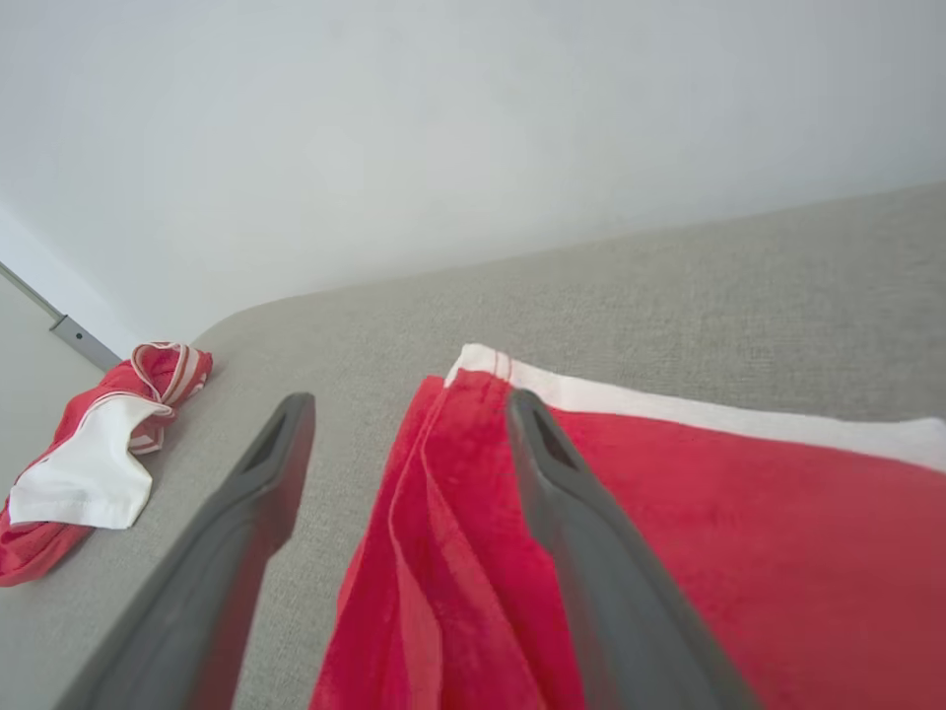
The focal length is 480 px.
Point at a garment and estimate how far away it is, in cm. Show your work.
Location: (83, 489)
Edge pixels: (21, 582), (180, 343)
Apparent size = √((180 − 21)² + (582 − 343)²) = 287 px
Physical size ≈ 23.0 cm
Distance from the camera = focal length × physical size / apparent size = 480 × 23.0 / 287 = 38.5 cm
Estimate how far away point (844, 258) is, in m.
0.220
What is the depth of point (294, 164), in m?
0.547
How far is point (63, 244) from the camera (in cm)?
86.9
